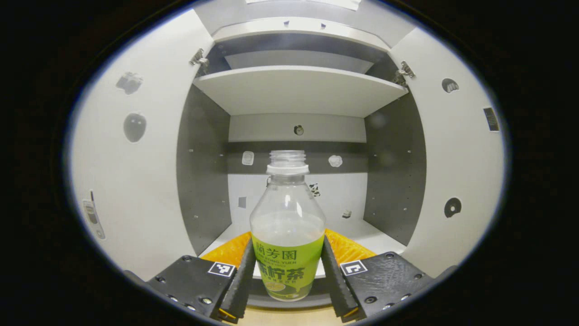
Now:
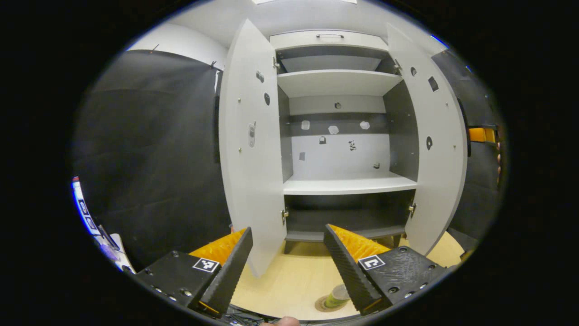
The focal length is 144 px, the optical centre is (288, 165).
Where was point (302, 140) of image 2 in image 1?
[242, 180]
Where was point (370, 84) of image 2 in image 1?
[354, 97]
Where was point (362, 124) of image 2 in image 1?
[331, 159]
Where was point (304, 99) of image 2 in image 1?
[251, 119]
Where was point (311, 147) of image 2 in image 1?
[255, 191]
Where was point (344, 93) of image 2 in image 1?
[310, 111]
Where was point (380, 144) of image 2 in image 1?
[354, 188]
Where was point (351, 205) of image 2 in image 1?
hidden
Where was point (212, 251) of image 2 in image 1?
on the gripper
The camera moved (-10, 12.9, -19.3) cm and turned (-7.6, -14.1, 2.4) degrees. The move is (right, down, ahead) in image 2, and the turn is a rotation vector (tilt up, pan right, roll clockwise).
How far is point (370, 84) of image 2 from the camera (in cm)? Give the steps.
Match in image 1: (354, 97)
Lens distortion: too large to triangulate
Estimated depth ≈ 43.5 cm
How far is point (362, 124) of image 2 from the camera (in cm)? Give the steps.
Match in image 1: (331, 159)
Lens distortion: too large to triangulate
Estimated depth ≈ 59.4 cm
